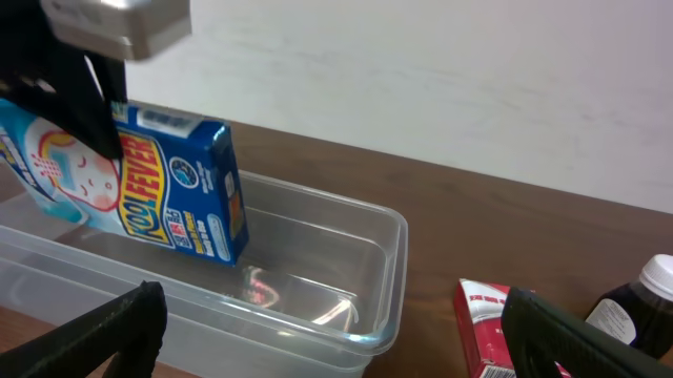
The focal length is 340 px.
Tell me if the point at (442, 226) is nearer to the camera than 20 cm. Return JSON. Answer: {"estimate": false}
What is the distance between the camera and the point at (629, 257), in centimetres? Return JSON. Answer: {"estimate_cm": 44.3}
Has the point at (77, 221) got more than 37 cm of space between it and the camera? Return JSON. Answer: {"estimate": false}
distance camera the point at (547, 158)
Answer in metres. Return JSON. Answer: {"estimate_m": 0.561}
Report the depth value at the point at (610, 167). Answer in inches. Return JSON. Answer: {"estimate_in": 21.6}
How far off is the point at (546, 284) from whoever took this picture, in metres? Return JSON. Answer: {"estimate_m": 0.377}
